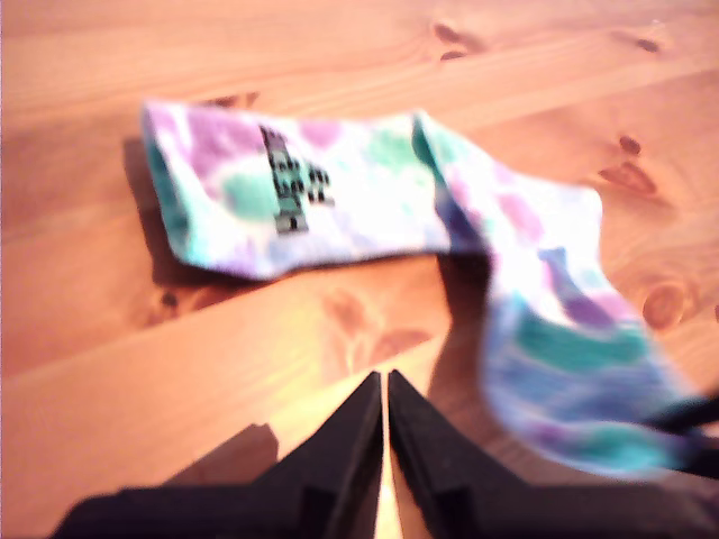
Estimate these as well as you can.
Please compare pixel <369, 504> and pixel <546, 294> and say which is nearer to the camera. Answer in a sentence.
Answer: Comparing how far pixel <369, 504> and pixel <546, 294> are from the camera, the nearer is pixel <369, 504>.
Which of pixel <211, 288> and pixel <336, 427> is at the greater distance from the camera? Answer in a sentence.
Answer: For pixel <211, 288> versus pixel <336, 427>, the deeper object is pixel <211, 288>.
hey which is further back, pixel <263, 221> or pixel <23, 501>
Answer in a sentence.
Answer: Given pixel <263, 221> and pixel <23, 501>, the farther one from the lens is pixel <263, 221>.
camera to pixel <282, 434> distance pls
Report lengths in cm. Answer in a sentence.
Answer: The image puts pixel <282, 434> at a depth of 18.6 cm.
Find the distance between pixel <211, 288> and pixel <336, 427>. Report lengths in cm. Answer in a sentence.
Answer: Pixel <211, 288> and pixel <336, 427> sit about 11.8 cm from each other.
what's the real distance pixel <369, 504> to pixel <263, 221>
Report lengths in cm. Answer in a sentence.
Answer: The real-world distance between pixel <369, 504> and pixel <263, 221> is approximately 12.4 cm.
